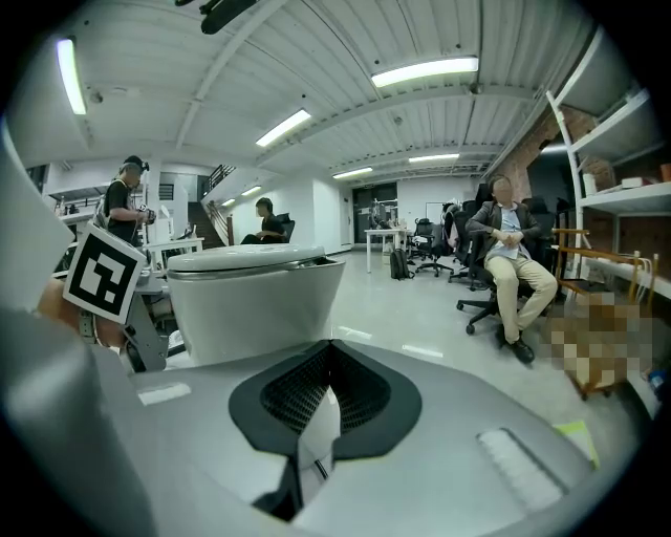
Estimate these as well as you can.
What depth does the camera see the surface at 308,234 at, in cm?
The surface at 308,234 is at a depth of 449.6 centimetres.
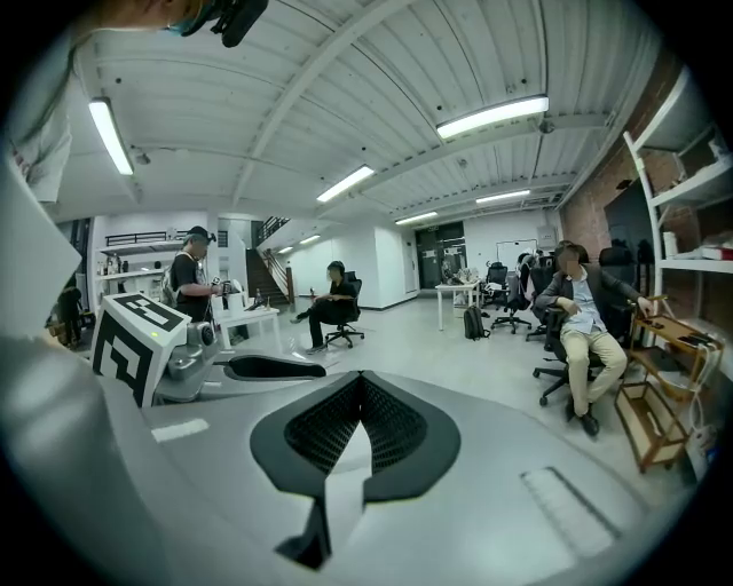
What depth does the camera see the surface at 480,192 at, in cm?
The surface at 480,192 is at a depth of 325.4 centimetres.
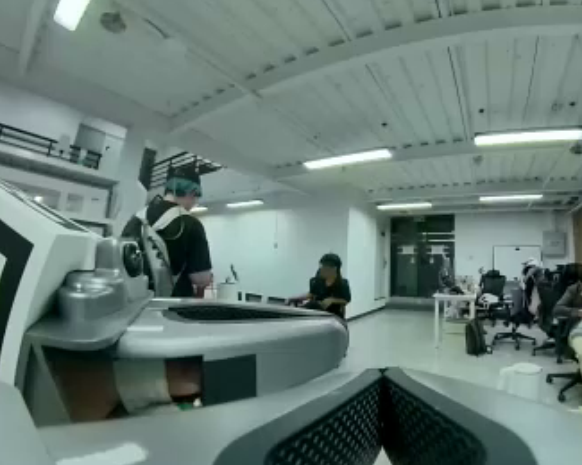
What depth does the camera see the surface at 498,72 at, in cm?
The surface at 498,72 is at a depth of 169.0 centimetres.
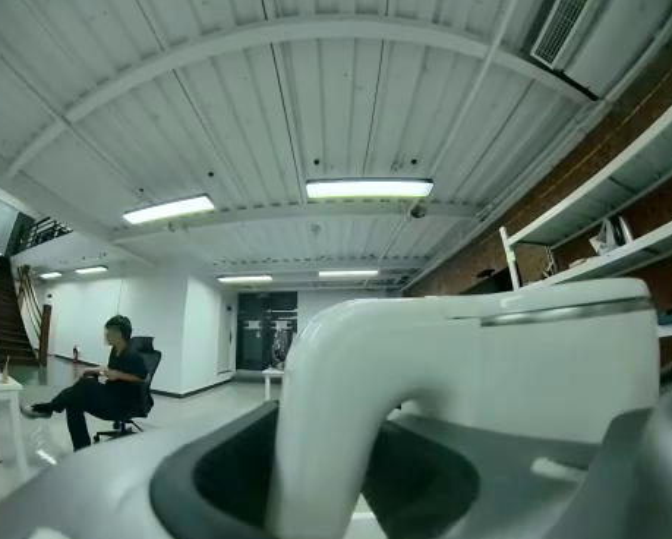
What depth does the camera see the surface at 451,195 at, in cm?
The surface at 451,195 is at a depth of 273.8 centimetres.
